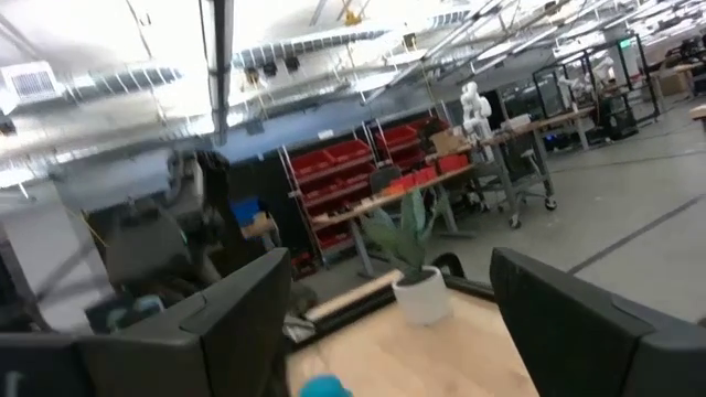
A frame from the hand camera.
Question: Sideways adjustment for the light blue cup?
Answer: left: 45 millimetres

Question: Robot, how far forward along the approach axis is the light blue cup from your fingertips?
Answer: ~270 millimetres

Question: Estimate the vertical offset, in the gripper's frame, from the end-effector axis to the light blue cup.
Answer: down: 347 millimetres

